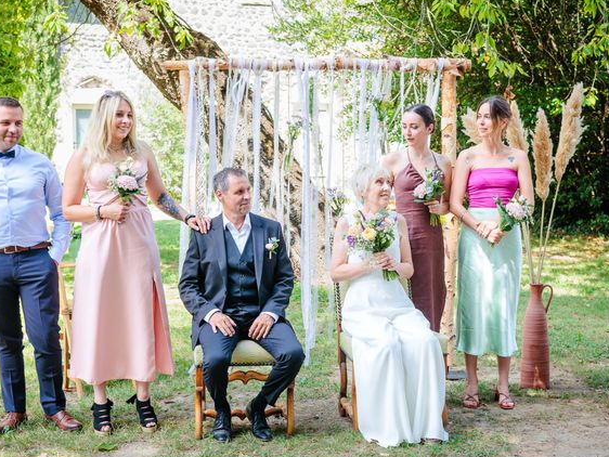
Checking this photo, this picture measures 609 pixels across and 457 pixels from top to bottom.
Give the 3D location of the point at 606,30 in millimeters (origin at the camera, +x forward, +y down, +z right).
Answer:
(8537, -2058, 3141)

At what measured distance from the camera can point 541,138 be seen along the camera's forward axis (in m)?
5.65

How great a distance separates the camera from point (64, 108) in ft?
64.1

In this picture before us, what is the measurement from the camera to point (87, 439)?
4.40m

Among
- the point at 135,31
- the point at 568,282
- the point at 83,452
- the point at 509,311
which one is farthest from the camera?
the point at 568,282

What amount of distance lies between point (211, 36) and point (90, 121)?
602 inches

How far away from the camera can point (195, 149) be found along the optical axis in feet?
18.3

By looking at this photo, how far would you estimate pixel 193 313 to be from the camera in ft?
14.8

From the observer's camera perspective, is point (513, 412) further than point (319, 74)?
No

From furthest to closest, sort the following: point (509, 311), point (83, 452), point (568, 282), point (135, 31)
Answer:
point (568, 282), point (135, 31), point (509, 311), point (83, 452)

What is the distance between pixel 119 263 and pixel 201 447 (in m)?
1.08

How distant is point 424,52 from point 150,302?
26.3ft

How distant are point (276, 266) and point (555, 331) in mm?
3560

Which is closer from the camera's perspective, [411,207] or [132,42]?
[411,207]

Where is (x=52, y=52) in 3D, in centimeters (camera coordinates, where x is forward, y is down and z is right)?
(1818, -392, -561)

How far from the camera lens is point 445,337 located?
456 centimetres

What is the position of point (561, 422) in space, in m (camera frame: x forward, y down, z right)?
(4.73, 1.13, 1.49)

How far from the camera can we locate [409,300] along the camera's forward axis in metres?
4.77

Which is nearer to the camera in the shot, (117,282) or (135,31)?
(117,282)

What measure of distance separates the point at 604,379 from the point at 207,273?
2970 mm

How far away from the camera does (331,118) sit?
234 inches

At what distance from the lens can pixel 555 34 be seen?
40.7 feet

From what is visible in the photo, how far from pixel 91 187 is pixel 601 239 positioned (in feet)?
34.2
